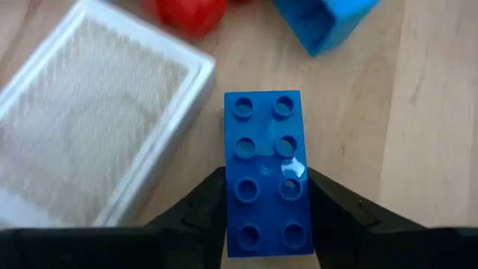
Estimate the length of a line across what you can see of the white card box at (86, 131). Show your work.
Physical size ≈ 6.8 cm
Edges: (8, 83), (157, 174)
Apparent size = sqrt((157 - 8)^2 + (174 - 83)^2) = 175 px
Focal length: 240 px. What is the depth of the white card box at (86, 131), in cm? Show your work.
Distance from the camera = focal length * physical size / apparent size = 240 * 6.8 / 175 = 9.3 cm
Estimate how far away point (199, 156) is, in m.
0.113
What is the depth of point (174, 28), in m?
0.122
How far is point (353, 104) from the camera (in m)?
0.125
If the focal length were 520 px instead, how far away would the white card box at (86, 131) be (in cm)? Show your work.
Distance from the camera = focal length * physical size / apparent size = 520 * 6.8 / 175 = 20.2 cm
